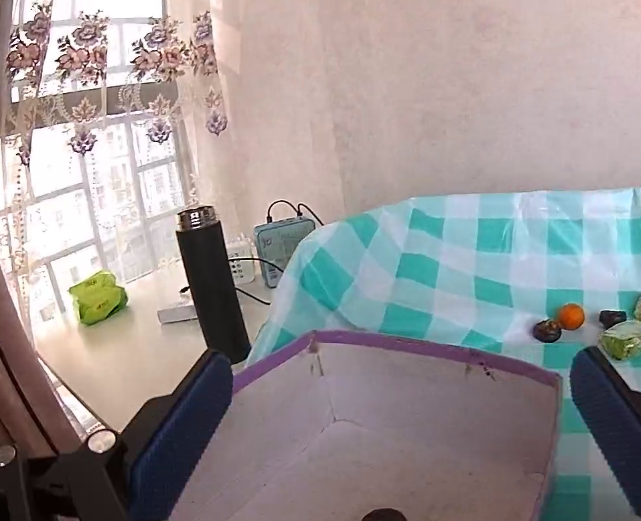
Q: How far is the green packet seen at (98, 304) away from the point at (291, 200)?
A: ~558 millimetres
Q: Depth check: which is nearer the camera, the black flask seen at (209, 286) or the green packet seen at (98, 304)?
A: the black flask
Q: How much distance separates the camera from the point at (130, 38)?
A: ~927 millimetres
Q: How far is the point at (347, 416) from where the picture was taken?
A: ~433 millimetres
